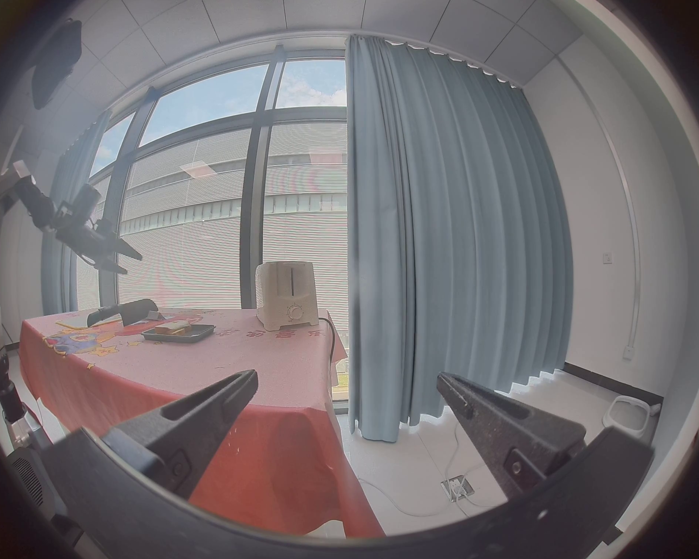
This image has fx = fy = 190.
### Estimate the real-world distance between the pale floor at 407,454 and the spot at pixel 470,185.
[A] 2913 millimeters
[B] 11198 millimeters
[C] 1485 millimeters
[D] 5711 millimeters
C

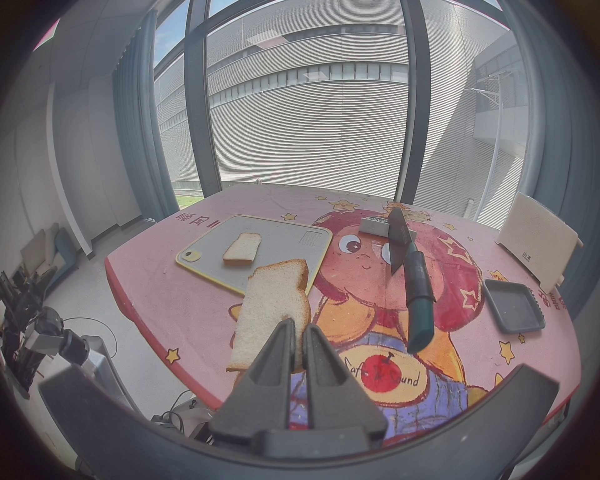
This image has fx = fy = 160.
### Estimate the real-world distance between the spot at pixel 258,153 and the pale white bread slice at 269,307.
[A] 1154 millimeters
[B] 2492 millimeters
A

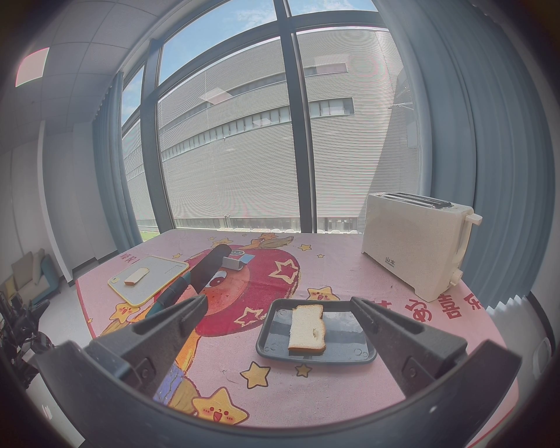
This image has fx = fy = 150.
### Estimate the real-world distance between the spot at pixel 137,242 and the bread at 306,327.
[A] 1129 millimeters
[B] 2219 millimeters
B

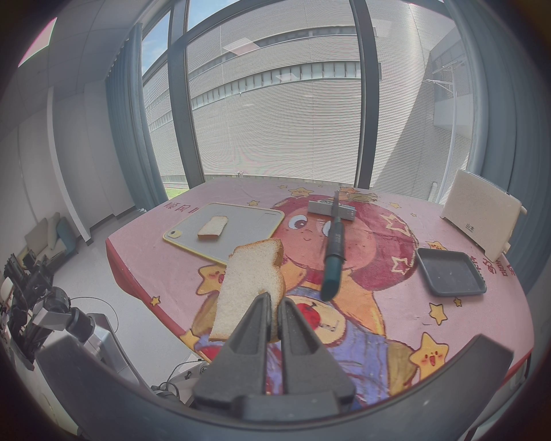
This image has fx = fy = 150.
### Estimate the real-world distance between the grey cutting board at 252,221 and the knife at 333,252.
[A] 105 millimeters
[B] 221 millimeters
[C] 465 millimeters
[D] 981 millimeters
B

